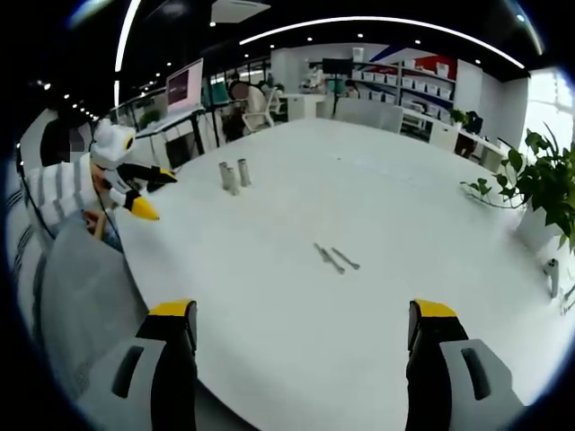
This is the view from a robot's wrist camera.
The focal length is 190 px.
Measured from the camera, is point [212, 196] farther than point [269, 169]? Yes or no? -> no
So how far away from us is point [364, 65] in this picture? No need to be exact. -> ~3.64 meters
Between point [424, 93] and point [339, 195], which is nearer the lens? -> point [339, 195]
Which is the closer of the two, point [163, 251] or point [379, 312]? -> point [379, 312]
